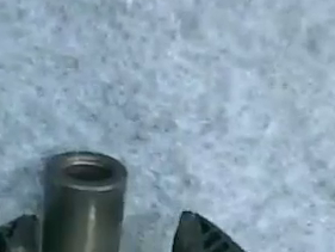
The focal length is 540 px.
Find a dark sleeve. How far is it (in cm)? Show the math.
Position in the image: (83, 234)
Opposite edges: (43, 232), (121, 235)
Size in pixels = √((121 − 43)² + (235 − 232)²) = 78 px
Physical size ≈ 1.6 cm
Distance = focal length × physical size / size in pixels = 540 × 1.6 / 78 = 11.1 cm
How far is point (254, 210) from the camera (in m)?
0.129
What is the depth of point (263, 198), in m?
0.128
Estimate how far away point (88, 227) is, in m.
0.106
